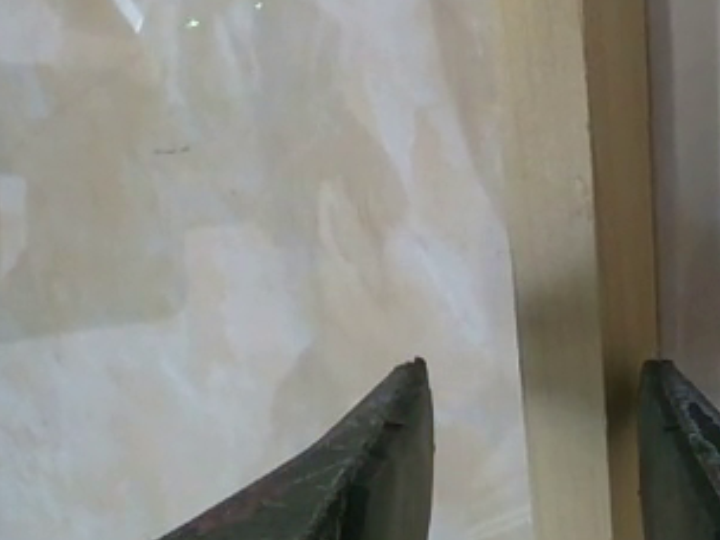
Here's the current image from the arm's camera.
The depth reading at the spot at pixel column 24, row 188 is 274 mm.
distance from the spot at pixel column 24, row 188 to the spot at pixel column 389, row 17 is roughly 138 mm
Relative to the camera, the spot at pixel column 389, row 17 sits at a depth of 168 mm.
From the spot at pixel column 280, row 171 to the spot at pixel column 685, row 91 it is 89 mm.
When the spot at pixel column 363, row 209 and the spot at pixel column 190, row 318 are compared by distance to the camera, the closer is the spot at pixel column 363, row 209.
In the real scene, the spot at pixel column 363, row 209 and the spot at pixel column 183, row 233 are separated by 57 mm, point to point.
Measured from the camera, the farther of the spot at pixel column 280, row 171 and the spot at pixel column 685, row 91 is the spot at pixel column 280, row 171.
